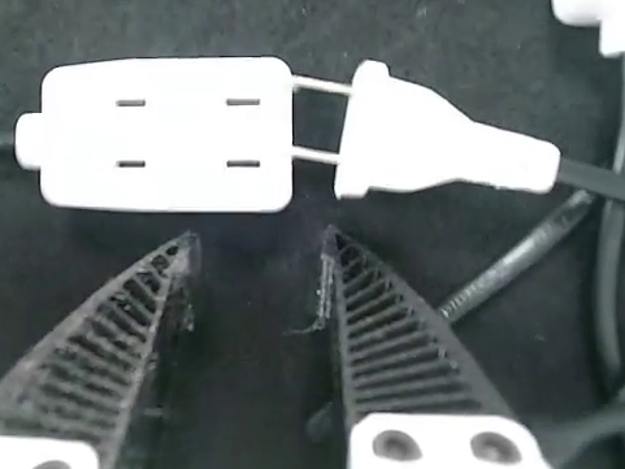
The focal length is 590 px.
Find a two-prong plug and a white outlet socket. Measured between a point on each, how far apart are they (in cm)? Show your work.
Two-prong plug: at (432, 146), depth ≈ 11.5 cm
White outlet socket: at (163, 135), depth ≈ 11.6 cm
Offset across the image ≈ 5.3 cm
Depth offset = 11.6 - 11.5 = 0.1 cm
Straight-line distance = √(offset across the image² + depth offset²) = √(5.3² + 0.1²) = 5.3 cm
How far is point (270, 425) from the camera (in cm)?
13.1
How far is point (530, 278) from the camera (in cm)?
12.8
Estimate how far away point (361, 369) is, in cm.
9.0
